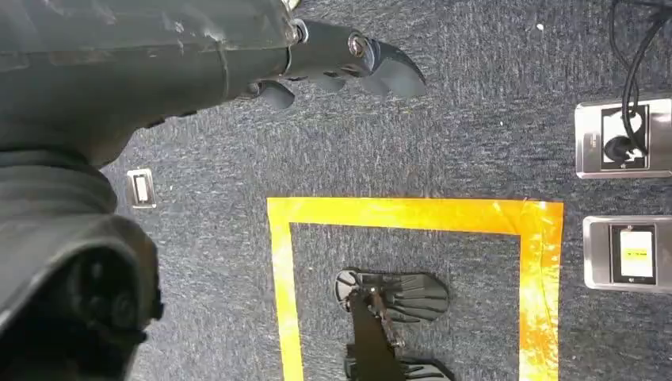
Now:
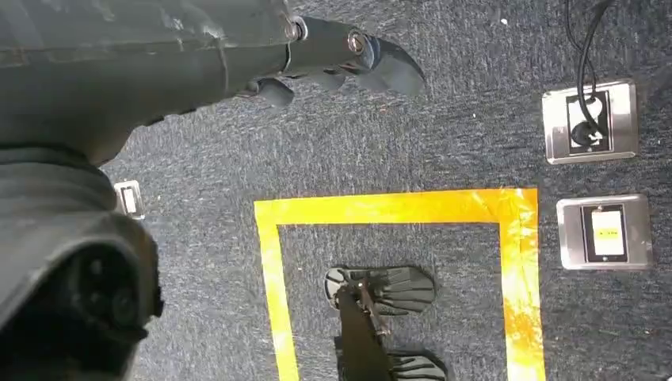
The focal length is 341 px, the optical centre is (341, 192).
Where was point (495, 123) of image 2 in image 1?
[523, 132]
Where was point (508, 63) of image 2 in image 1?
[541, 71]
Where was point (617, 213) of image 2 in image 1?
[648, 234]
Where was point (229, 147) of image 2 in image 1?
[245, 141]
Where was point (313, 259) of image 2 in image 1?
[325, 259]
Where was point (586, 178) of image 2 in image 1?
[616, 195]
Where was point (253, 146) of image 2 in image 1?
[269, 141]
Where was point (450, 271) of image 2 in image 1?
[466, 281]
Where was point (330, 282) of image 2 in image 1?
[340, 284]
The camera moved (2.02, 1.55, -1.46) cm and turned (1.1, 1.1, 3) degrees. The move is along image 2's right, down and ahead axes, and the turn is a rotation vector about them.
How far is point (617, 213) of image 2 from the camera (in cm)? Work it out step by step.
Same point in image 1: (648, 234)
Lens distortion: small
Without the rotation = (648, 234) rotated by (-1.1, -1.1, -3) degrees = (639, 224)
Disparity in x = 639 − 617 = 22 px
Pixels from centre = 639 − 341 = 298 px
Depth = (focal length × move right − pixels from centre × move ahead) ÷ disparity = (341 × 2.02 − 298 × (-1.46)) ÷ 22 = (688.82 − (-435.08)) ÷ 22 = 1123.9 ÷ 22 = 51.1 cm
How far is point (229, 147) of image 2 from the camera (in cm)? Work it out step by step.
Same point in image 1: (245, 141)
Lens distortion: small
Without the rotation = (245, 141) rotated by (-1.1, -1.1, -3) degrees = (236, 153)
Disparity in x = 236 − 229 = 7 px, too small to triangulate
Depth ≈ 80.0 cm
